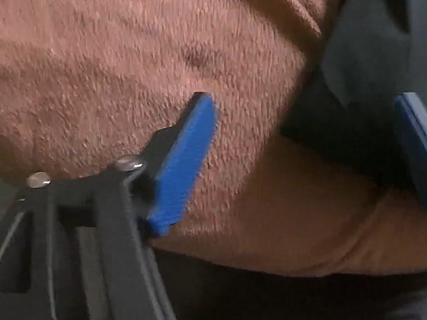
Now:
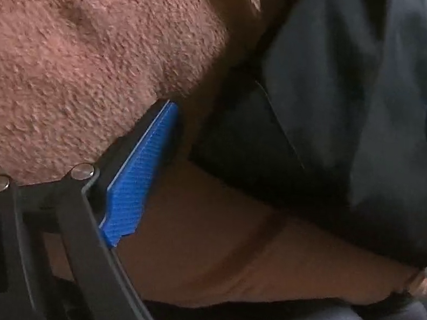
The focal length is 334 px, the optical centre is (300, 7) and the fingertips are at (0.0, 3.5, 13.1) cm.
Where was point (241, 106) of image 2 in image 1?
[305, 95]
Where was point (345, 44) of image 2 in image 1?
[379, 42]
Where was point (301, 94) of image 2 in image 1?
[350, 82]
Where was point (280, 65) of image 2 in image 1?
[331, 65]
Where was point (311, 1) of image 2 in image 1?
[347, 18]
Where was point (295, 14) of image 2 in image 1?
[336, 30]
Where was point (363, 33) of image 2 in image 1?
[392, 31]
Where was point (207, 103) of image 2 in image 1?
[294, 99]
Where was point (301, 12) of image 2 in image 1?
[340, 27]
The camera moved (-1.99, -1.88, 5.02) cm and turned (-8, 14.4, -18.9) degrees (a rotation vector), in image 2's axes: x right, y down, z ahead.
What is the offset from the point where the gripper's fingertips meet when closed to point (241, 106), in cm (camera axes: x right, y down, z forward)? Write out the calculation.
Match in image 1: (305, 95)
Lens distortion: small
With the camera's turn undone = (305, 95) rotated by (8, -14.4, 18.9) degrees = (200, 32)
Shift in y = 32 - 106 = -74 px
Pixels from centre = 32 - 7 = 25 px
Depth = (focal length * move down - pixels from centre * move ahead) / shift = (334 * (-1.88) - 25 * 5.02) / (-74) = (-627.92 - 125.5) / (-74) = -753.42 / (-74) = 10.2 cm
Right of the camera ≈ -1.9 cm
Down from the camera ≈ 3.2 cm
Offset = (right, down, depth) - fingertips = (-1.9, 3.2, 10.2) - (0.0, 3.5, 13.1) = (-1.9, -0.3, -2.9) cm
Between the fingers? maybe
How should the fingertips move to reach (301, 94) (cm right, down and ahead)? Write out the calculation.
Match in image 1: (350, 82)
Lens distortion: small
With the camera's turn undone = (350, 82) rotated by (8, -14.4, 18.9) degrees = (248, 33)
Shift in y = 33 - 94 = -61 px
Pixels from centre = 33 - 7 = 26 px
Depth = (focal length * move down - pixels from centre * move ahead) / shift = (334 * (-1.88) - 26 * 5.02) / (-61) = (-627.92 - 130.52) / (-61) = -758.44 / (-61) = 12.4 cm
Right of the camera = (x - centre x) * depth / focal length = (301 - 300) * 12.4 / 334 = 0.0 cm
Down from the camera = (y - centre y) * depth / focal length = (94 - 7) * 12.4 / 334 = 3.2 cm
Offset = (right, down, depth) - fingertips = (0.0, 3.2, 12.4) - (0.0, 3.5, 13.1) = (0.0, -0.3, -0.7) cm
Between the fingers? yes
